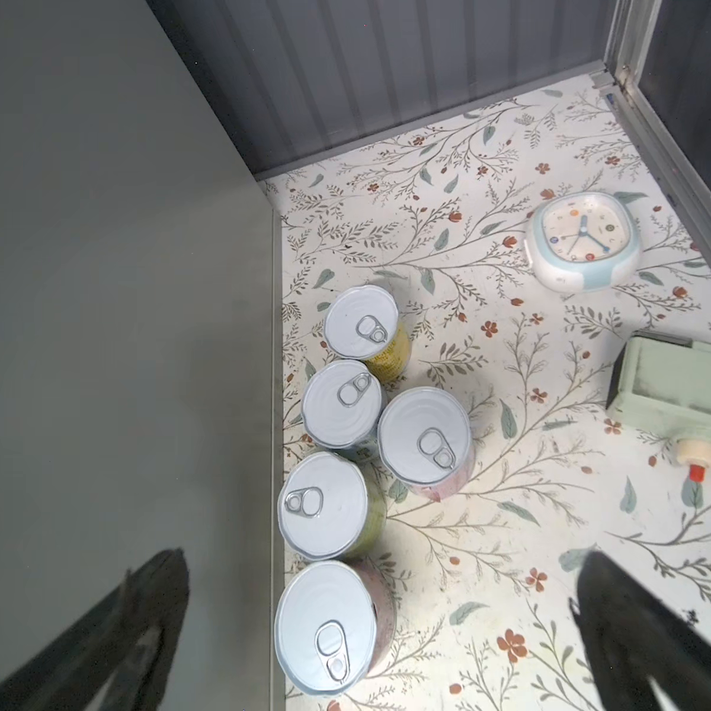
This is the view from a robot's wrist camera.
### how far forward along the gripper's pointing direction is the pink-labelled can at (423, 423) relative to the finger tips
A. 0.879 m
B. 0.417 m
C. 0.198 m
C

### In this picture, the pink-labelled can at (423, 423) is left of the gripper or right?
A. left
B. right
B

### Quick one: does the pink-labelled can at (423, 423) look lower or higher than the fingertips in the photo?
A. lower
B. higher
B

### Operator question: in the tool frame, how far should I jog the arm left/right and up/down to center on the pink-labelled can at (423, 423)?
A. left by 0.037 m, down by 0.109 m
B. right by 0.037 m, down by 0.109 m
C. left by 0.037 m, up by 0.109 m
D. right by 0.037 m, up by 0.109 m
B

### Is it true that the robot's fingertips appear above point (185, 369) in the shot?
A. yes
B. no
B

